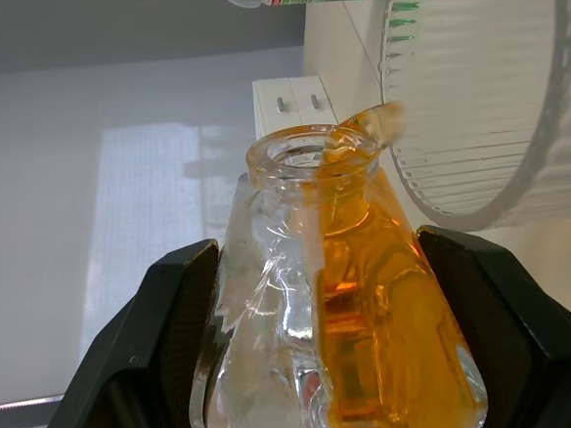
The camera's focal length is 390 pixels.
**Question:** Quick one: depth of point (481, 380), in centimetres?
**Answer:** 6.7 cm

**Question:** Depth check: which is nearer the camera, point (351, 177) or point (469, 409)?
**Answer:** point (469, 409)

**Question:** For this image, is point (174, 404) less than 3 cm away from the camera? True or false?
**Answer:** false

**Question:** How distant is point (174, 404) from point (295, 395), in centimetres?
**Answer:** 2.1 cm

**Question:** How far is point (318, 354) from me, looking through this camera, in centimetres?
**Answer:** 7.2 cm

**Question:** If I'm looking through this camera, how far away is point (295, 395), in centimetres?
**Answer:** 7.0 cm

